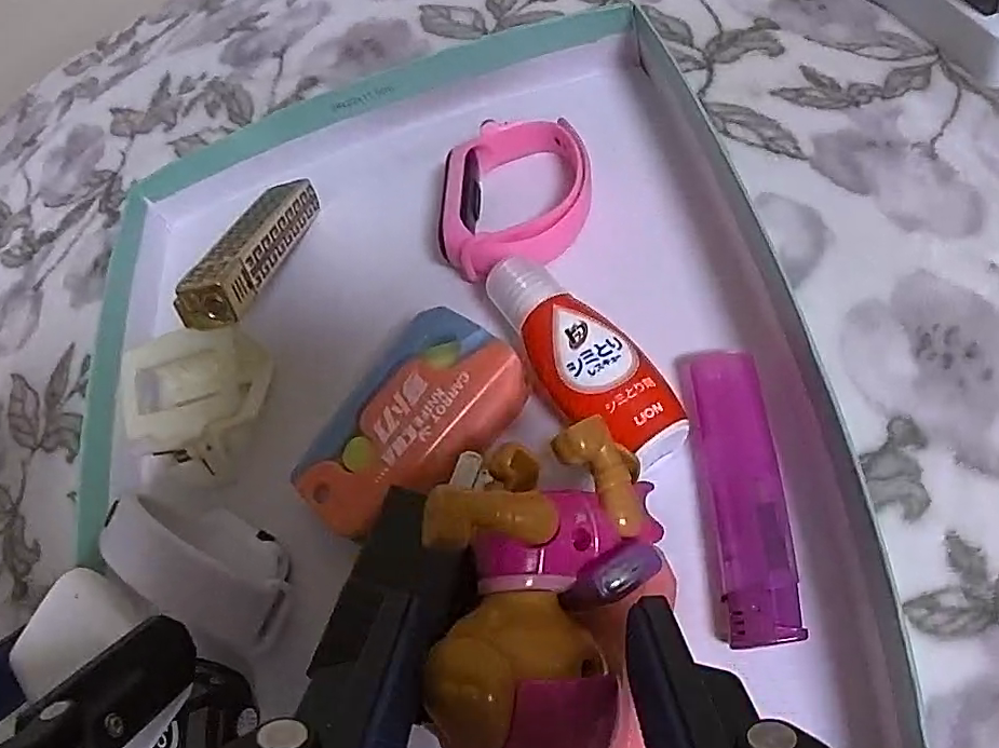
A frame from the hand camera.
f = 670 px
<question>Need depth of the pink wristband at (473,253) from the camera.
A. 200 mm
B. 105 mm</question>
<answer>A.</answer>
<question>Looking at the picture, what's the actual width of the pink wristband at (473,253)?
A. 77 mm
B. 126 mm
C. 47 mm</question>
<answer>C.</answer>
